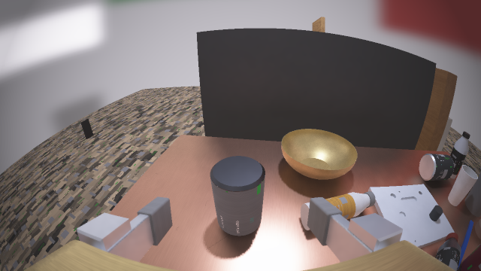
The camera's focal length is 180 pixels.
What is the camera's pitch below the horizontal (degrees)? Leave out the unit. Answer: 27
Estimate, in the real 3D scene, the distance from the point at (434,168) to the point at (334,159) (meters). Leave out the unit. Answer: 0.297
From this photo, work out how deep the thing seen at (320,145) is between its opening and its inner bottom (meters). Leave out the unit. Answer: 0.059
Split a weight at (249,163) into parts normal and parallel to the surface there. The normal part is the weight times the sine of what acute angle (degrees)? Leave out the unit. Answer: 90
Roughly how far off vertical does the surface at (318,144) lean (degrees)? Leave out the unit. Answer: 45
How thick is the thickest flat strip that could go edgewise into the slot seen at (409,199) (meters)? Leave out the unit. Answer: 0.017
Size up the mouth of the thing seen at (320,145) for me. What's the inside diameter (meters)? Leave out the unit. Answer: 0.178
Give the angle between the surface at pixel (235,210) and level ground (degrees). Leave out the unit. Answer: 90
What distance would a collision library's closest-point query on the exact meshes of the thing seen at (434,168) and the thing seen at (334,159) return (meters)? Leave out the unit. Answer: 0.246
